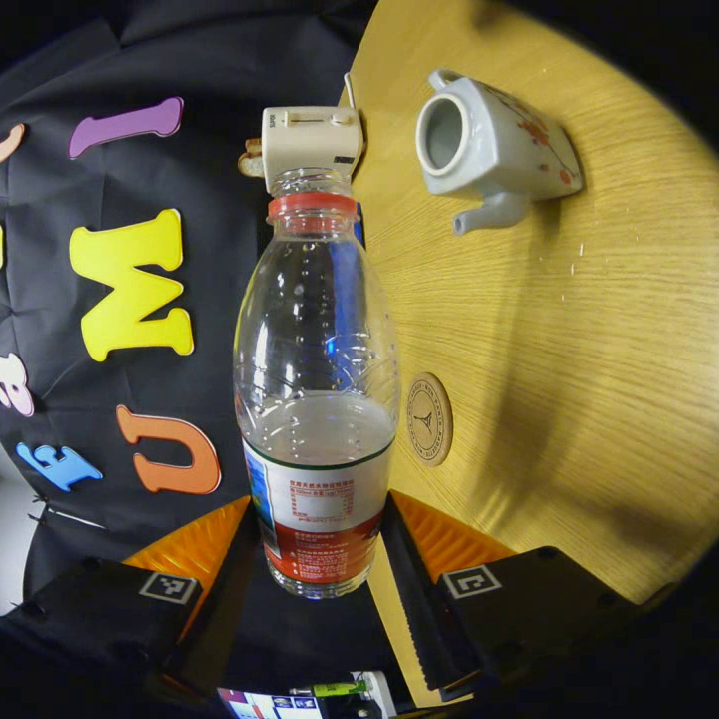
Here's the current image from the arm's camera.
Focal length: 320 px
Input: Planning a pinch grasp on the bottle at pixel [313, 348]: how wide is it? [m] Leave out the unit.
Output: 0.06
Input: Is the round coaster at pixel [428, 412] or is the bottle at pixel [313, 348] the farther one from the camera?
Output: round coaster
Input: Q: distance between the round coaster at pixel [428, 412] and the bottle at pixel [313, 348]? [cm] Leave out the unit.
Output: 23
